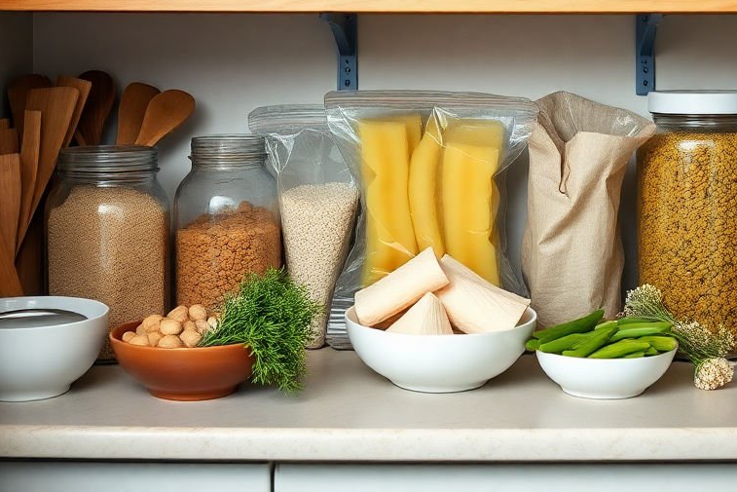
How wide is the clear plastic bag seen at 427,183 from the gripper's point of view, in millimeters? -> That'd be about 197 mm.
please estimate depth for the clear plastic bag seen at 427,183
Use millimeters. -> 1627 mm from the camera.
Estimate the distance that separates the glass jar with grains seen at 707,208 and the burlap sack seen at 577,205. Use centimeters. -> 12.8 cm
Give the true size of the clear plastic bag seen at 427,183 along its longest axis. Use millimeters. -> Around 285 mm, longest side.
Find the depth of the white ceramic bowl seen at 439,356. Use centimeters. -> It's roughly 146.1 cm from the lens.
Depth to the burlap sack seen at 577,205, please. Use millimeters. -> Its depth is about 1605 mm.
